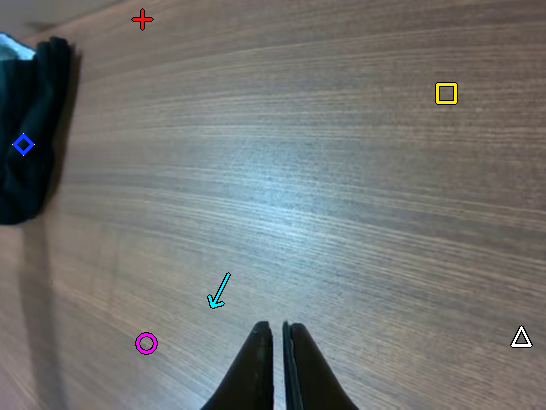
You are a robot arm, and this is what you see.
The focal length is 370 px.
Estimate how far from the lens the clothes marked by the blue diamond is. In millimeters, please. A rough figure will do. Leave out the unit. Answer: 494
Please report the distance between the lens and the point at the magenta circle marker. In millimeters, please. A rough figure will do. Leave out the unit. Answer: 359
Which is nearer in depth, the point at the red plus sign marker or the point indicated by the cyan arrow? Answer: point indicated by the cyan arrow
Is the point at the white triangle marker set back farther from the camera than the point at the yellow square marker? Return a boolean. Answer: False
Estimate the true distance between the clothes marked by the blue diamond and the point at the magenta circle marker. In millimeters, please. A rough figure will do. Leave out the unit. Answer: 327
